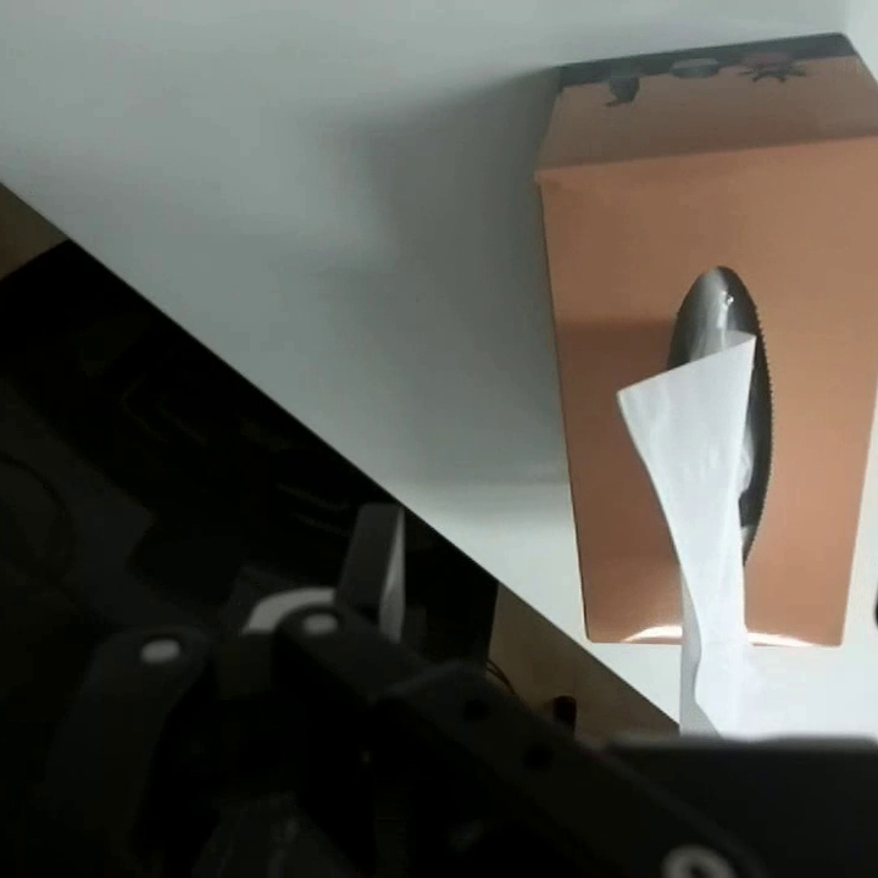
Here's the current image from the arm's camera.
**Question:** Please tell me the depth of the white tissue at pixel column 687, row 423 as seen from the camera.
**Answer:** 27 cm

